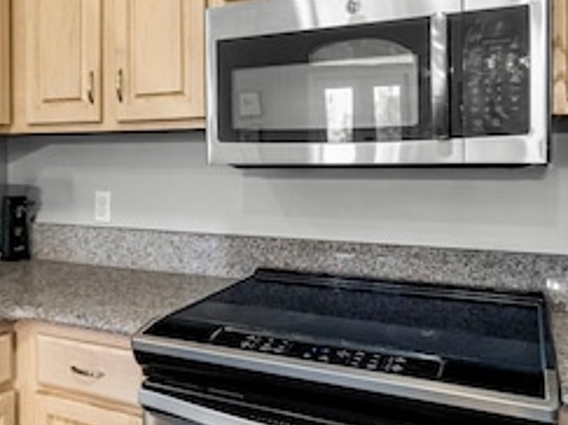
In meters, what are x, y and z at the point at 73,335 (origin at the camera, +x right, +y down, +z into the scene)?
(-0.54, 0.31, 1.59)

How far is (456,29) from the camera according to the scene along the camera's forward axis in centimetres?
149

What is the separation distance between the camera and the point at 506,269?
1889 mm

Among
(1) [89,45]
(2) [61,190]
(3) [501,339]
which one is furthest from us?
(2) [61,190]

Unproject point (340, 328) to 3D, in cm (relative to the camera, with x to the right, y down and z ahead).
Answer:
(11, 26, 154)

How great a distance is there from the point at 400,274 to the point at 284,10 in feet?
2.73

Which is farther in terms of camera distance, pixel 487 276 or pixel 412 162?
pixel 487 276

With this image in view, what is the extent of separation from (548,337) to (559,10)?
693mm

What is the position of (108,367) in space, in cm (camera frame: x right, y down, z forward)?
(-44, 38, 155)

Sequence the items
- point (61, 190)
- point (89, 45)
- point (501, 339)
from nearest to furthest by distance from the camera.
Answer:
1. point (501, 339)
2. point (89, 45)
3. point (61, 190)

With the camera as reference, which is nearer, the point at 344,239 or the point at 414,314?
the point at 414,314

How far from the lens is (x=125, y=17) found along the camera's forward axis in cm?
185

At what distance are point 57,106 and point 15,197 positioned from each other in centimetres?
55

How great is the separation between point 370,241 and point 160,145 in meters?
0.77

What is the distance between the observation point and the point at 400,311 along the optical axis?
1734 mm

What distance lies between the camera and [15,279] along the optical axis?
1967 millimetres

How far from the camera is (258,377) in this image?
4.36ft

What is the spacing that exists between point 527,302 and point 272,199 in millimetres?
749

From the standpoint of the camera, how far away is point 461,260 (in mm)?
1919

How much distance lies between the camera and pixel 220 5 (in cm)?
171

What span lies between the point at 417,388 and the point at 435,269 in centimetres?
75

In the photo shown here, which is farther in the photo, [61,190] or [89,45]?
[61,190]

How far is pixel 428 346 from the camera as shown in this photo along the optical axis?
4.67 ft
